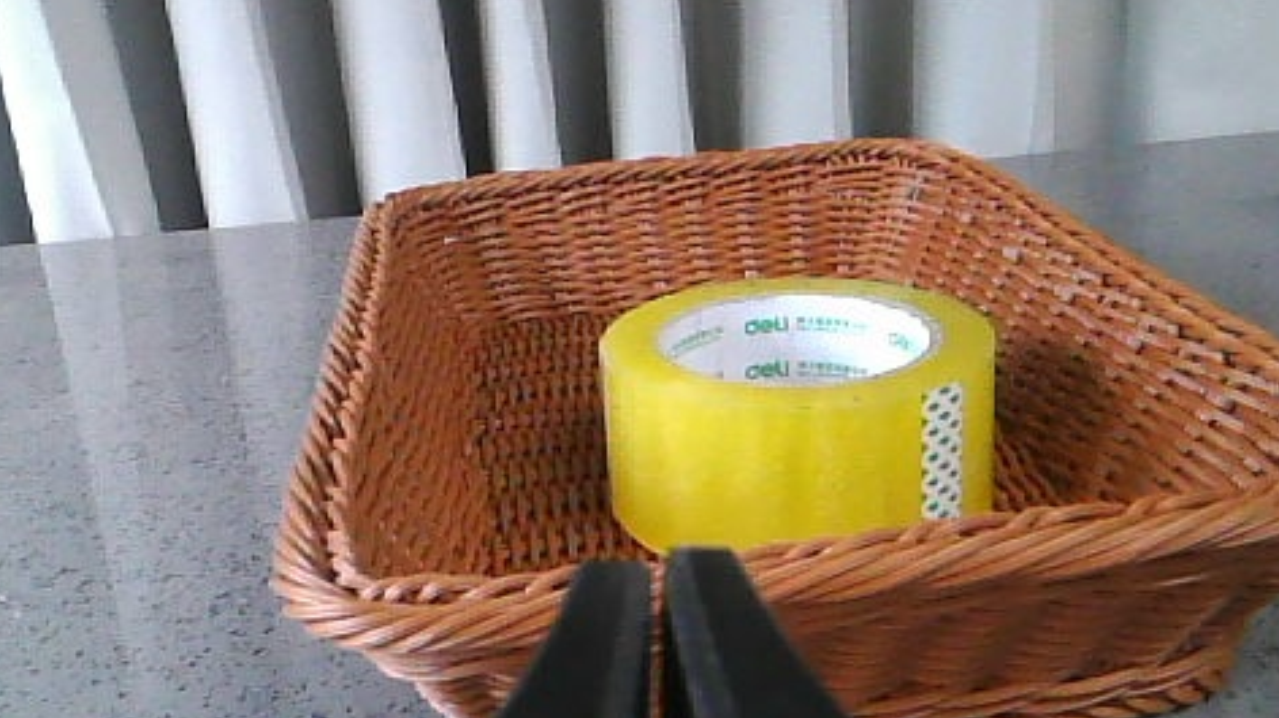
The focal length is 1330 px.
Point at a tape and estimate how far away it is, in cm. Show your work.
Position in the image: (779, 407)
Endpoints: (608, 426), (994, 394)
Size in the image = sqrt((994 - 608)**2 + (426 - 394)**2) = 387 px
Real size ~ 10.3 cm
Distance = focal length * real size / size in the image = 1330 * 10.3 / 387 = 35.4 cm
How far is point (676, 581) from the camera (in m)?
0.107
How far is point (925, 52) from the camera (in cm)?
78.3
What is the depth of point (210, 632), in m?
0.359
